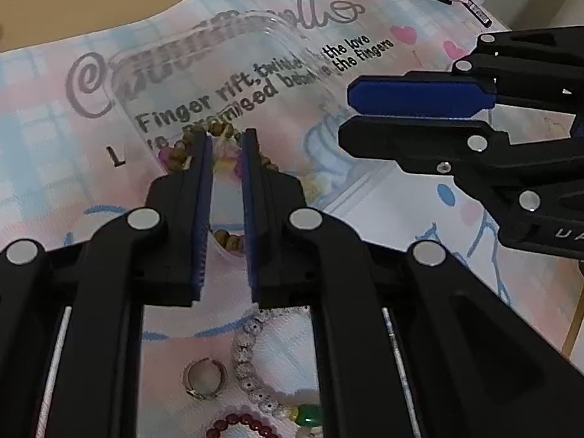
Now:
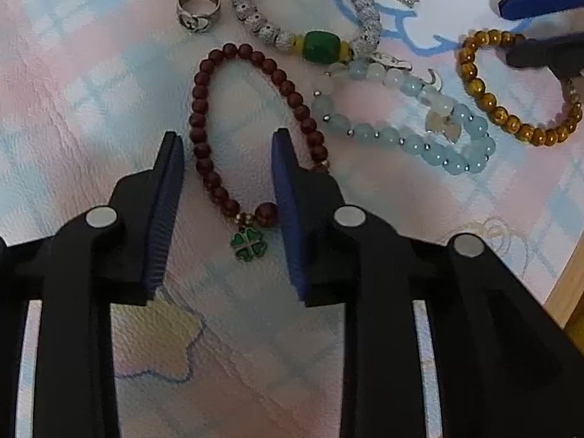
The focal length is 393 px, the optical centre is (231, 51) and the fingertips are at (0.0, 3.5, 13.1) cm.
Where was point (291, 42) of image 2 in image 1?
[287, 414]
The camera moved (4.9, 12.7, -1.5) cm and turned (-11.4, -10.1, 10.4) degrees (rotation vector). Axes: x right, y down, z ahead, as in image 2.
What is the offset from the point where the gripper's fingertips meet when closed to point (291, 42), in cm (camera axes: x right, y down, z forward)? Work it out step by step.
Same point in image 1: (287, 414)
Lens distortion: too large to triangulate
Estimated depth: about 14.8 cm
Right of the camera = (x - centre x) * depth / focal length = (291 - 231) * 14.8 / 393 = 2.3 cm
Down from the camera = (y - centre y) * depth / focal length = (42 - 51) * 14.8 / 393 = -0.3 cm
From the fingertips = (right, down, depth) - fingertips = (2.3, -0.3, 14.8) - (0.0, 3.5, 13.1) = (2.3, -3.8, 1.7) cm
Would closing now pinch that exact spot? no
